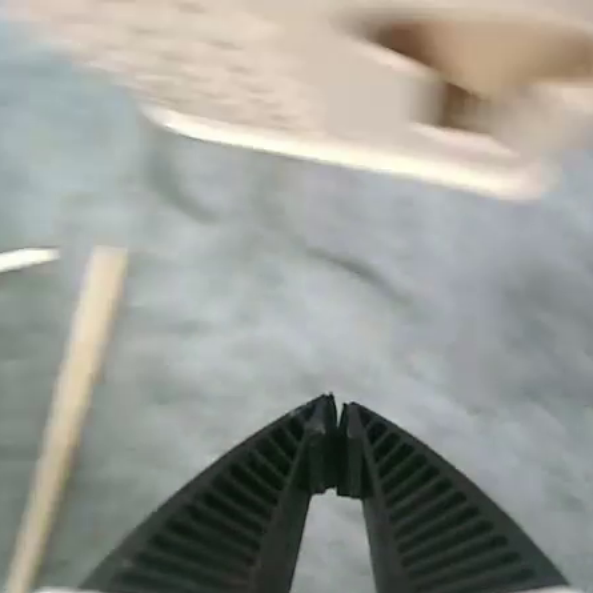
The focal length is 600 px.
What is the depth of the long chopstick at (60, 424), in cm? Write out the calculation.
Physical size ≈ 1.3 cm
Opposite edges: (47, 421), (81, 430)
Apparent size = √((81 - 47)² + (430 - 421)²) = 35 px
Depth = focal length · physical size / apparent size = 600 · 1.3 / 35 = 22.3 cm
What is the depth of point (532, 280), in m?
0.217
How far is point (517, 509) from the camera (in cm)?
22.1
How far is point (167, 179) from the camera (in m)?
0.221
